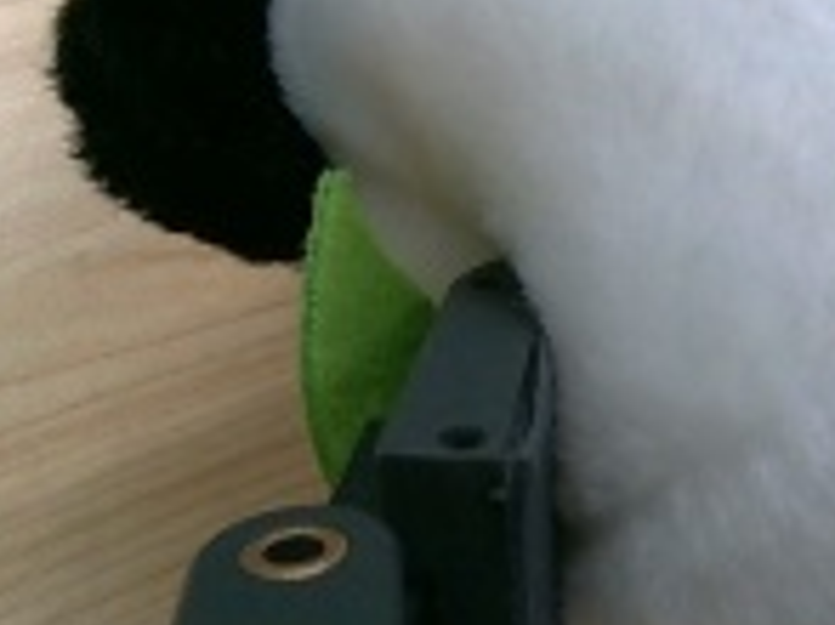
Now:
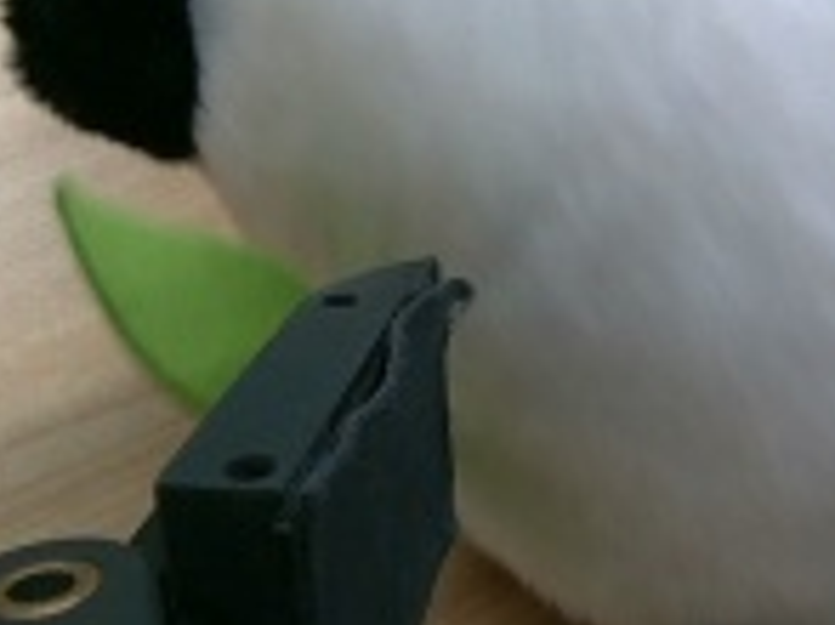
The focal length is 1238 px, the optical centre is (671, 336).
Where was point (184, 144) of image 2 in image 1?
moved
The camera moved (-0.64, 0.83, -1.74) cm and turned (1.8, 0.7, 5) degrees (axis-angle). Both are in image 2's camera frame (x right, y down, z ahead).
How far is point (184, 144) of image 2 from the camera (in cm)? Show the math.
In image 1: it moved, so can't triangulate
Depth ≈ 14.3 cm
